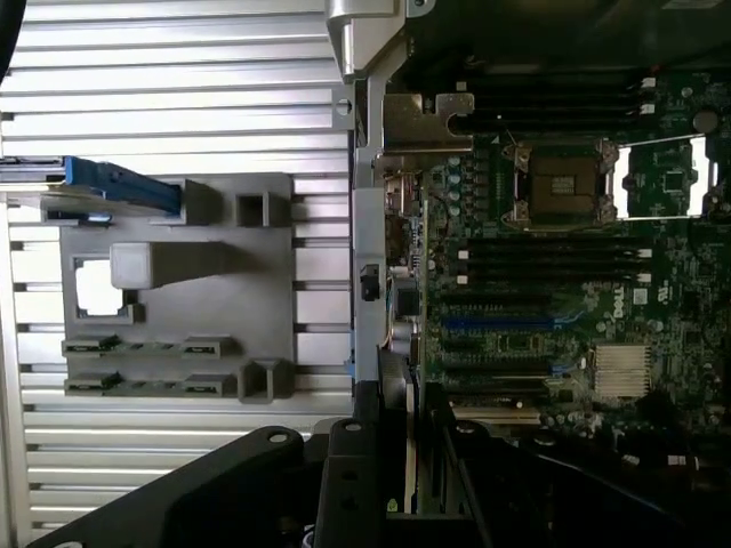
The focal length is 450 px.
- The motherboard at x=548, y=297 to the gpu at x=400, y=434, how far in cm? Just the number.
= 29.0
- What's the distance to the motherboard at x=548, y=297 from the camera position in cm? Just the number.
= 38.3
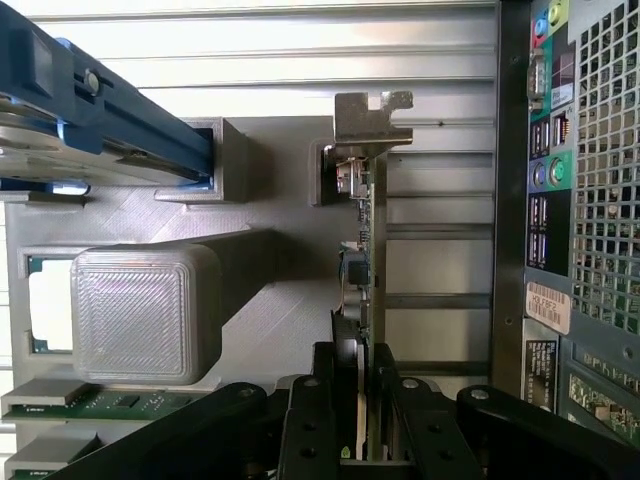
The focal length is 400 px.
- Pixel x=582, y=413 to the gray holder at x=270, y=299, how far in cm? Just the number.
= 16.8
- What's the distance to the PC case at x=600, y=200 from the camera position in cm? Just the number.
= 14.4
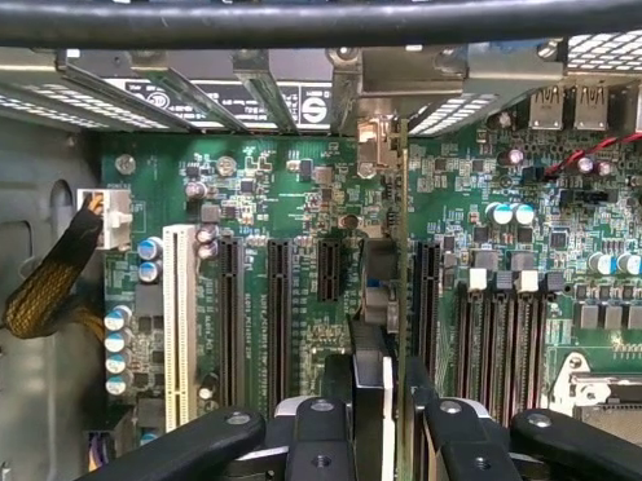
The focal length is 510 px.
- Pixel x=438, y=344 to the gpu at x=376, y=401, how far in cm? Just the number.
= 10.0
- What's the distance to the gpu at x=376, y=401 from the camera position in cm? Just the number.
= 12.5
